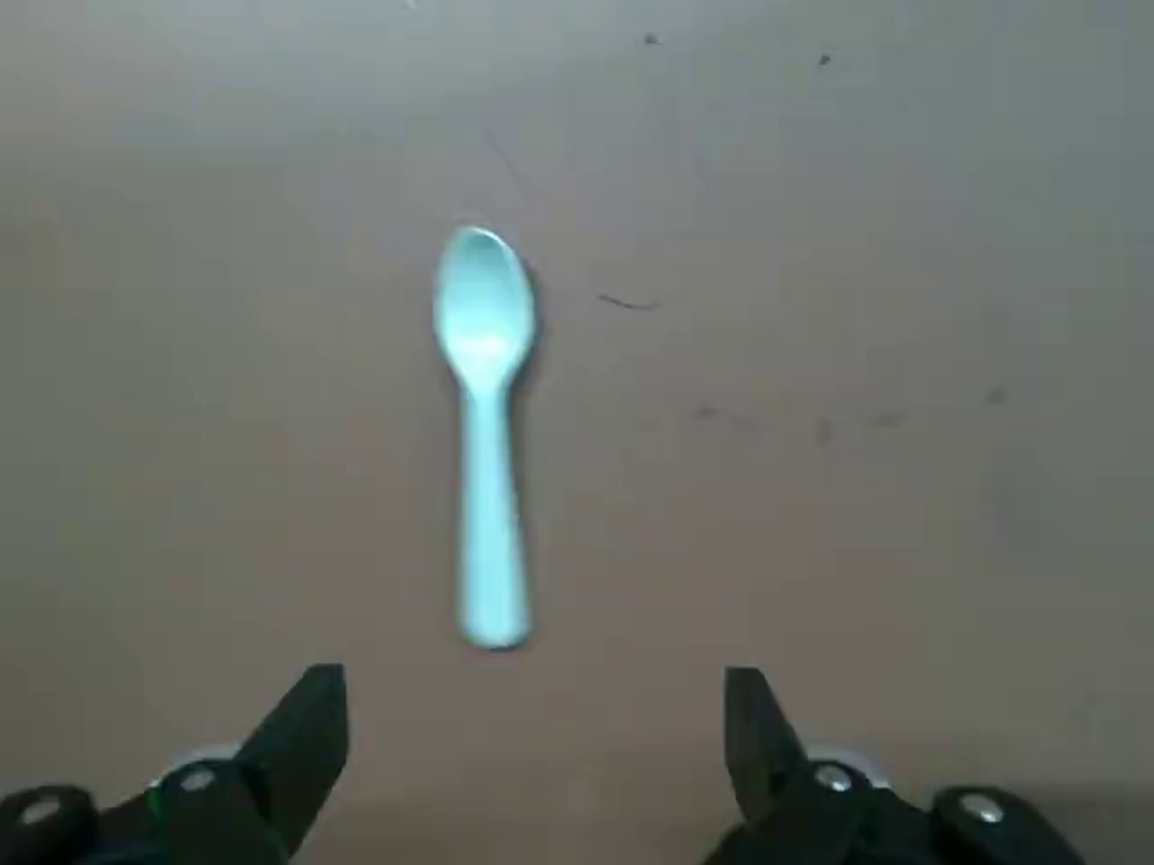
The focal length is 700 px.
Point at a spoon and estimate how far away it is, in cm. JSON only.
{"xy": [487, 325], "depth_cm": 25.0}
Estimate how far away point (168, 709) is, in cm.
31.6
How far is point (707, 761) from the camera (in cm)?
27.2
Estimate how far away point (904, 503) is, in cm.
24.1
